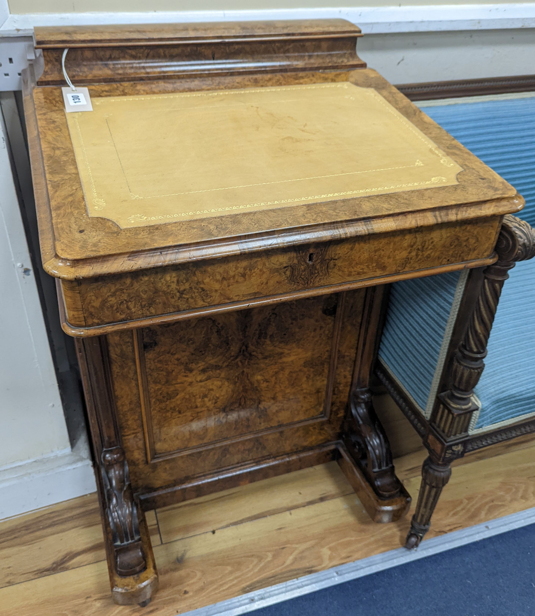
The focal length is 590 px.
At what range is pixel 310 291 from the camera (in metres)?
1.01

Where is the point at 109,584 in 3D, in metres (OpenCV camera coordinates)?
(-0.40, 0.71, 1.50)

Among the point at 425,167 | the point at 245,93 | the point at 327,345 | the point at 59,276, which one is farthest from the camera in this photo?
the point at 327,345

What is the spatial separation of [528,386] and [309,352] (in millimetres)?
526

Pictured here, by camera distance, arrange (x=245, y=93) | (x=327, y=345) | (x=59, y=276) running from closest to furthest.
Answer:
(x=59, y=276), (x=245, y=93), (x=327, y=345)

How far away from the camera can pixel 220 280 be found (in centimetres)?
93

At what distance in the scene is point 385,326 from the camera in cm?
157

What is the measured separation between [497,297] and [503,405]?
0.30m

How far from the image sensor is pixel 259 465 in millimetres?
1698

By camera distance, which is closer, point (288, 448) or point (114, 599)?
point (114, 599)

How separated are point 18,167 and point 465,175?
1.00 m

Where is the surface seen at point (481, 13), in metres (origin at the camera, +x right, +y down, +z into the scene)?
(0.58, -0.80, 1.58)

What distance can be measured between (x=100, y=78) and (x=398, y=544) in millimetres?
1382

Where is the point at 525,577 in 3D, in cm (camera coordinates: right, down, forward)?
(68, 71, 155)

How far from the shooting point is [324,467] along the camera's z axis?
1805 mm

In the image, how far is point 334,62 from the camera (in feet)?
4.57

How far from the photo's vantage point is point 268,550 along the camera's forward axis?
1573 mm

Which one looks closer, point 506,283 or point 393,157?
point 393,157

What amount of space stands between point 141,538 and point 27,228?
2.64 ft

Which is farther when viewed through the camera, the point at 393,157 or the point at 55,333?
the point at 55,333

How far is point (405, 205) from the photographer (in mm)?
980

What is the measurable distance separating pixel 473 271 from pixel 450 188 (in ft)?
0.74

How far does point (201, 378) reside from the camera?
57.0 inches
